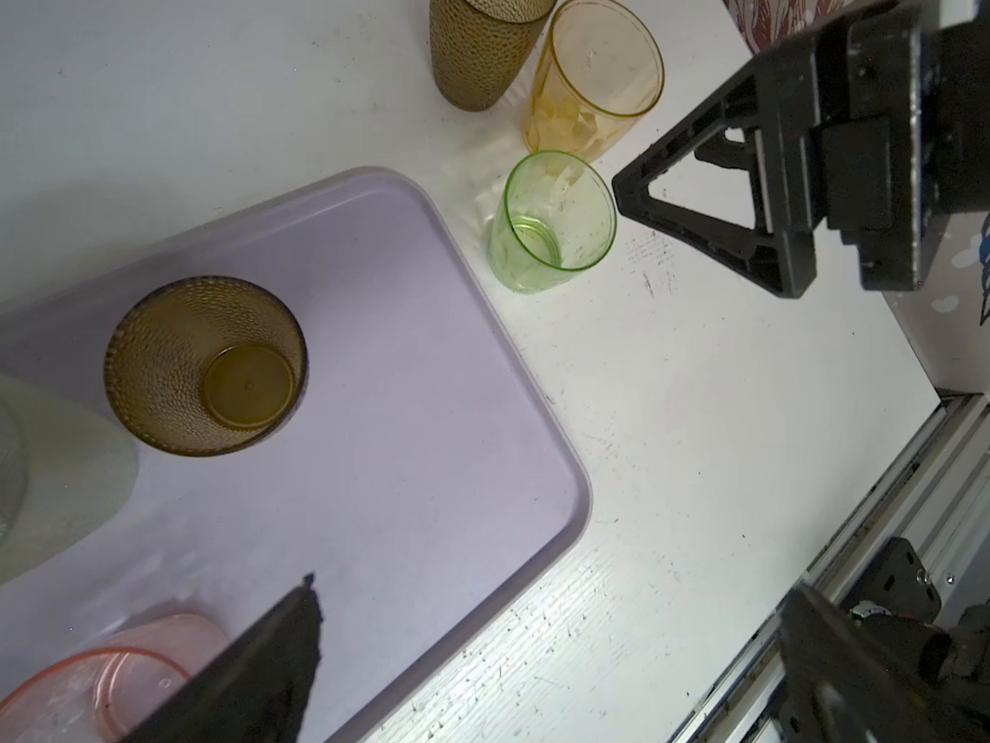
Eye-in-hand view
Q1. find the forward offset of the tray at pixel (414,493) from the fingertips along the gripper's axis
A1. Around 6.4 inches

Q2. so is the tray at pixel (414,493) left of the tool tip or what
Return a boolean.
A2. True

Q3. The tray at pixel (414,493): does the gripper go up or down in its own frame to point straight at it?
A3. Down

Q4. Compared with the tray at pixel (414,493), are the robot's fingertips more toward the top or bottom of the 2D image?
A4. Bottom

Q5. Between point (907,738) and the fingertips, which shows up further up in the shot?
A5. The fingertips

